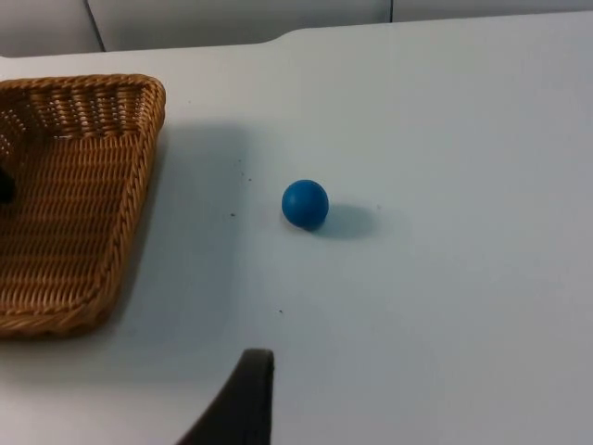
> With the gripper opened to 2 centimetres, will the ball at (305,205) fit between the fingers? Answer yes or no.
no
